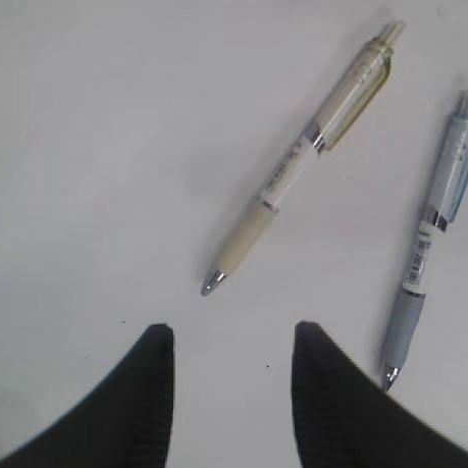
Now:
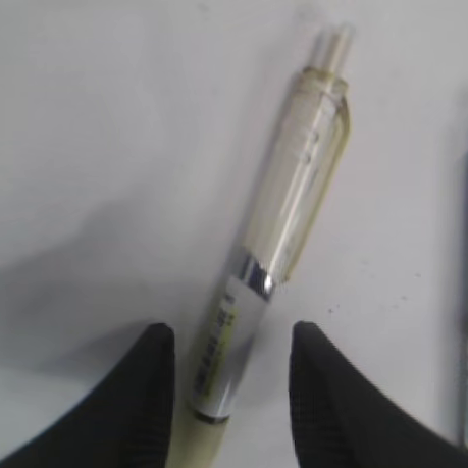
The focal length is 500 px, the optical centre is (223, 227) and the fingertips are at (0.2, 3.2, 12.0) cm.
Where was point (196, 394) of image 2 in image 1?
[265, 191]
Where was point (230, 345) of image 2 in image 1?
[292, 170]
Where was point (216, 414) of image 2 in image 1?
[273, 204]
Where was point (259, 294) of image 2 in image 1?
[314, 146]
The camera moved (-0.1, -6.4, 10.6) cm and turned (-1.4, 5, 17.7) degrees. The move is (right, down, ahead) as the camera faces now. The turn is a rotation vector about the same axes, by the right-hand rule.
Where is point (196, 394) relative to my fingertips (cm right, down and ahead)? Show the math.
Same point in image 1: (265, 191)
Lens distortion: small
With the camera's turn undone = (265, 191) rotated by (1.4, -5, -17.7) degrees = (207, 175)
Disparity in y = 175 - 394 = -219 px
Pixels from centre = 175 - 227 = -52 px
Depth = (focal length · move down - pixels from centre · move ahead) / disparity = (500 · (-6.4) - (-52) · 10.6) / (-219) = (-3200 - (-551.2)) / (-219) = -2648.8 / (-219) = 12.1 cm
Right of the camera = (x - centre x) · depth / focal length = (196 - 223) · 12.1 / 500 = -0.7 cm
Down from the camera = (y - centre y) · depth / focal length = (394 - 227) · 12.1 / 500 = 4.0 cm
From the fingertips = (right, down, depth) - fingertips = (-0.7, 4.0, 12.1) - (0.2, 3.2, 12.0) = (-0.9, 0.8, 0.1) cm
Would closing now pinch that exact spot? yes
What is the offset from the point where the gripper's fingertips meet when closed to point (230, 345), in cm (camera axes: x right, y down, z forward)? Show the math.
Same point in image 1: (292, 170)
Lens distortion: small
With the camera's turn undone = (292, 170) rotated by (1.4, -5, -17.7) degrees = (226, 147)
Disparity in y = 147 - 345 = -198 px
Pixels from centre = 147 - 227 = -80 px
Depth = (focal length · move down - pixels from centre · move ahead) / disparity = (500 · (-6.4) - (-80) · 10.6) / (-198) = (-3200 - (-848)) / (-198) = -2352 / (-198) = 11.9 cm
Right of the camera = (x - centre x) · depth / focal length = (230 - 223) · 11.9 / 500 = 0.2 cm
Down from the camera = (y - centre y) · depth / focal length = (345 - 227) · 11.9 / 500 = 2.8 cm
From the fingertips = (right, down, depth) - fingertips = (0.2, 2.8, 11.9) - (0.2, 3.2, 12.0) = (0.0, -0.4, -0.1) cm
Would closing now pinch that exact spot? yes
